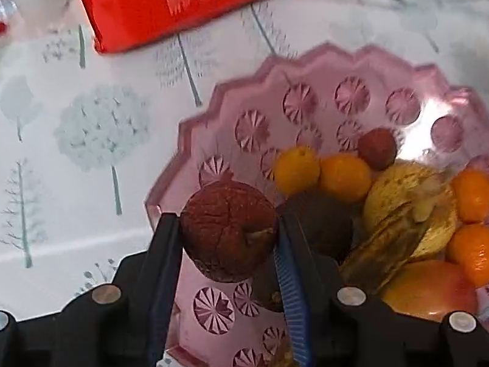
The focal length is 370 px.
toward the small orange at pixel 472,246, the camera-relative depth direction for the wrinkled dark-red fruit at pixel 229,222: farther
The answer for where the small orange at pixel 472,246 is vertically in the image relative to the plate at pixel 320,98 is down.
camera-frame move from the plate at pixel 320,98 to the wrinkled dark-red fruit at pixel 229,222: 2.8 inches left, 2.0 inches down and 6.5 inches back
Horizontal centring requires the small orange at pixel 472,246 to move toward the left.
